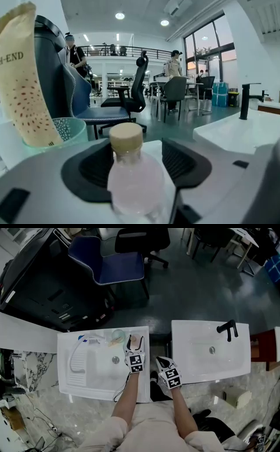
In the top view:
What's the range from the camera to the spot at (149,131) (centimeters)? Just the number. 126.6
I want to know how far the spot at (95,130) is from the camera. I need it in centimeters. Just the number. 85.3
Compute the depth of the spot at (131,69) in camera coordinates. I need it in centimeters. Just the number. 501.3
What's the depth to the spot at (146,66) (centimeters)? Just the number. 93.0
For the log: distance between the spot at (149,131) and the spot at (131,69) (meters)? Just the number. 4.773
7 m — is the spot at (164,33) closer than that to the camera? Yes
